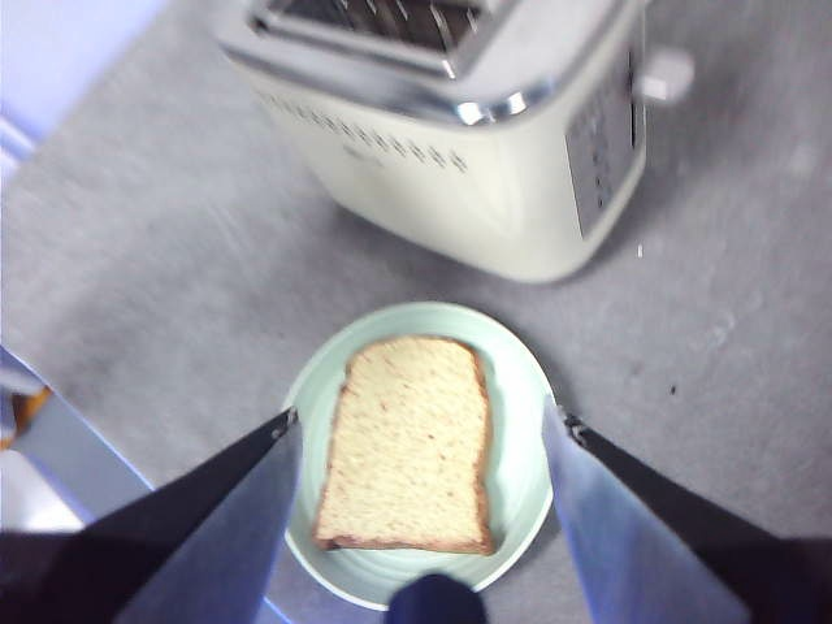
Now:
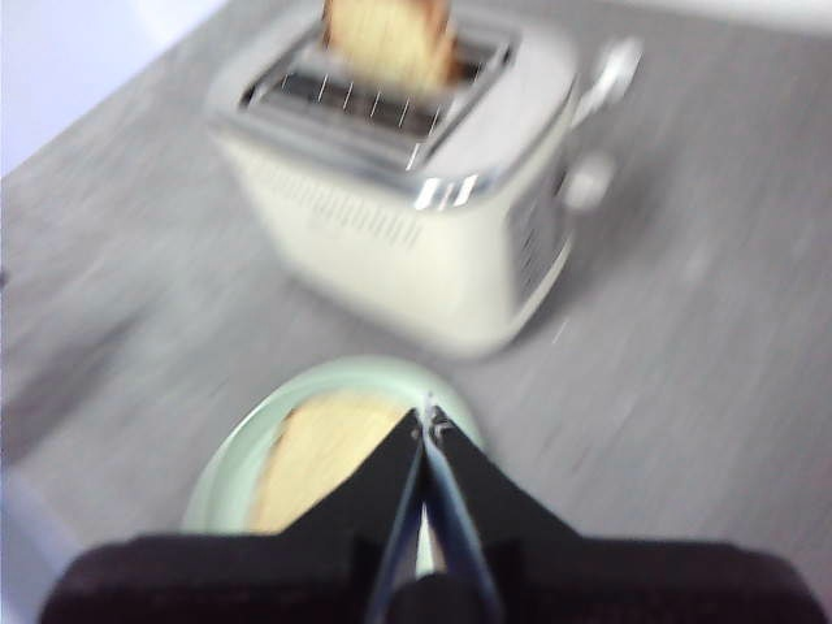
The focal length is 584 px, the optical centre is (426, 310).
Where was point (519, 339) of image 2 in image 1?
[593, 263]
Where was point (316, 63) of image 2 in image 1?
out of view
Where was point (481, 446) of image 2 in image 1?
[554, 385]
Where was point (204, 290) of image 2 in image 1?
[254, 235]
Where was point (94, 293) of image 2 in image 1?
[149, 247]
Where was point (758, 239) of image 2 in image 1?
out of view
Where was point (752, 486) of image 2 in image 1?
out of view
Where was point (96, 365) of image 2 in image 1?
[160, 321]
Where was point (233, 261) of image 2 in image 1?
[279, 202]
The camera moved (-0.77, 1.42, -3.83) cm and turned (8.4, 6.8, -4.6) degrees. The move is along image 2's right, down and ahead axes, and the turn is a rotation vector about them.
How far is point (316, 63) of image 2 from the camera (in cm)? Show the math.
Match in image 1: out of view, so can't triangulate
Depth ≈ 43.5 cm
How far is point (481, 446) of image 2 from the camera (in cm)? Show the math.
Match in image 1: (554, 385)
Lens distortion: small
Without the rotation = (554, 385) rotated by (-8.4, -6.8, 4.6) degrees = (476, 480)
Parallax in y = 480 - 446 = 34 px
Pixels from centre = 480 - 310 = 170 px
Depth = (focal length · move down - pixels from centre · move ahead) / parallax = (584 · 1.42 - 170 · (-3.83)) / 34 = (829.28 - (-651.1)) / 34 = 1480.38 / 34 = 43.5 cm
